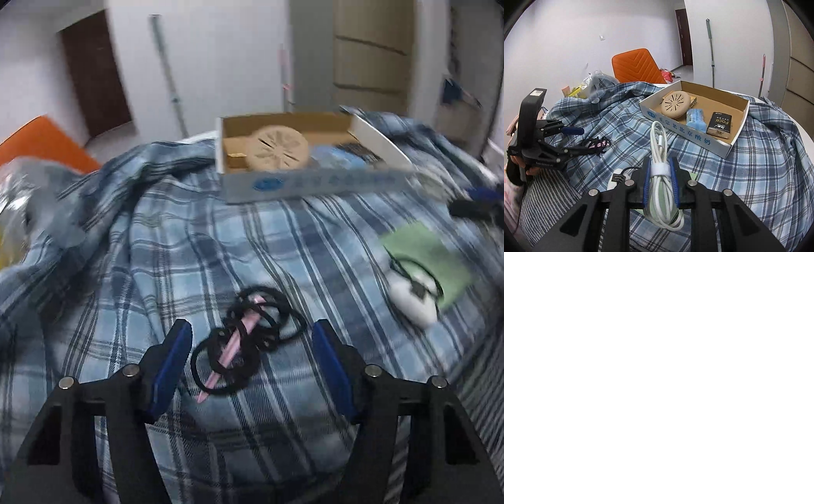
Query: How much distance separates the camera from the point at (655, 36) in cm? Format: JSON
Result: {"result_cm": 226.3}
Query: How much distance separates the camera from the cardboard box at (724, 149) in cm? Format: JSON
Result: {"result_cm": 17.3}
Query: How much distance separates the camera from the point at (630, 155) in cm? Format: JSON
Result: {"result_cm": 22.2}
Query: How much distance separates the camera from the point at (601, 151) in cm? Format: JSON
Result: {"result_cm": 24.3}
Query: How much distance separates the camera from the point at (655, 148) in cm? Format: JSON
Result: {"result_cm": 12.8}
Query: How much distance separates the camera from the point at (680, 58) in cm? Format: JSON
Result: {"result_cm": 350.8}
